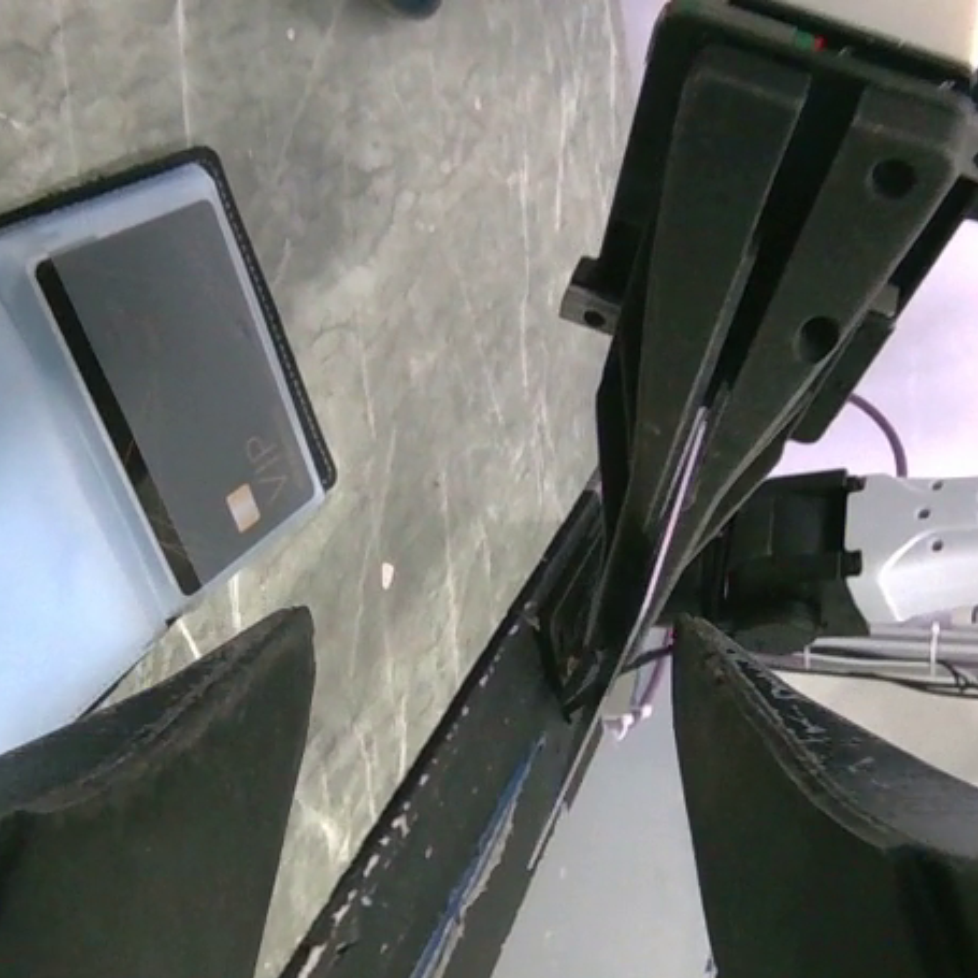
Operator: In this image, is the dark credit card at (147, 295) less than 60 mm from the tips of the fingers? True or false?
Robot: False.
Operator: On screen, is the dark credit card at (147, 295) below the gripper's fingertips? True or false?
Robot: False.
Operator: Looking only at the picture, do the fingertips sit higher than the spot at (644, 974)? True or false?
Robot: True.
